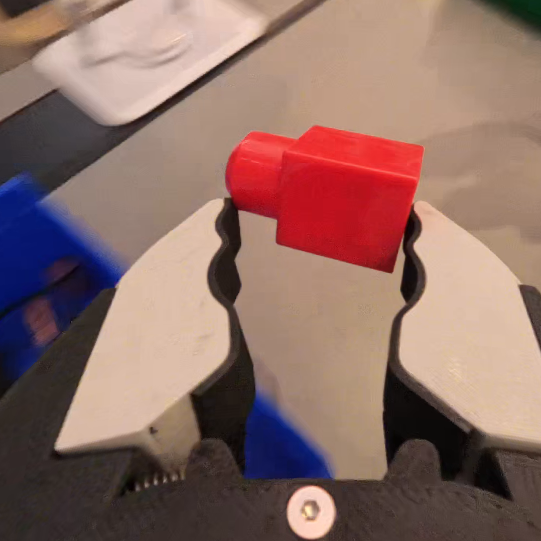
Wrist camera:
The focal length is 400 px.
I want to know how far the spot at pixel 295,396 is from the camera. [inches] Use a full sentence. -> The camera is separated from the spot at pixel 295,396 by 13.1 in.
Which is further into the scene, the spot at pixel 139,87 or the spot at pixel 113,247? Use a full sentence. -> For the spot at pixel 139,87 versus the spot at pixel 113,247, the deeper object is the spot at pixel 139,87.
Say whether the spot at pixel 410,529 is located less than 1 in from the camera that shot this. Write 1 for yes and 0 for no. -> 0
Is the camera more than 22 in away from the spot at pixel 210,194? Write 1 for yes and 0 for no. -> 0
